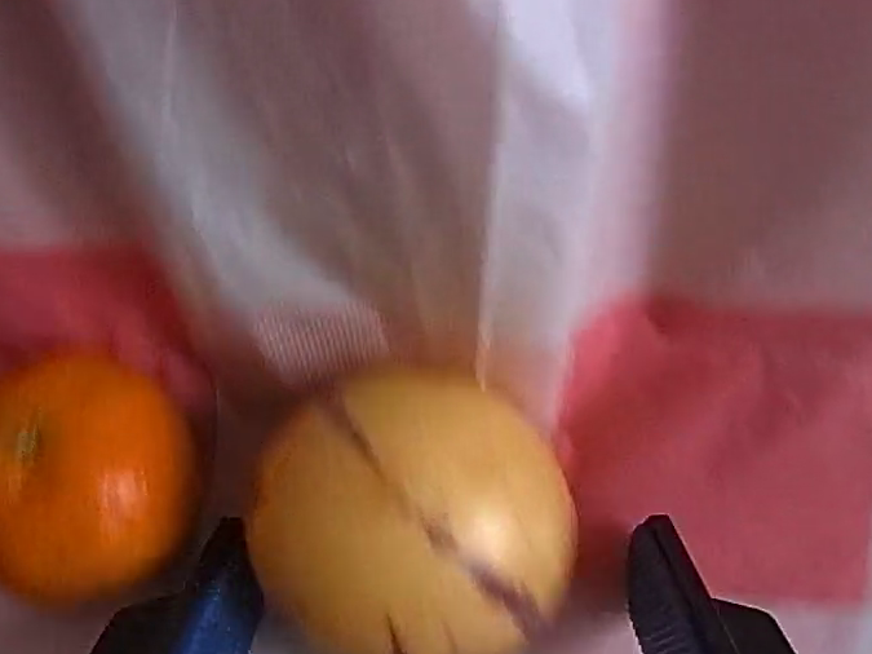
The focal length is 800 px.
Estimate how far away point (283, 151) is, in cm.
7.5
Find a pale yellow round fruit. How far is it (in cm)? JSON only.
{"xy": [415, 517], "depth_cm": 8.9}
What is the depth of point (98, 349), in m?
0.114
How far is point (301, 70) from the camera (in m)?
0.065
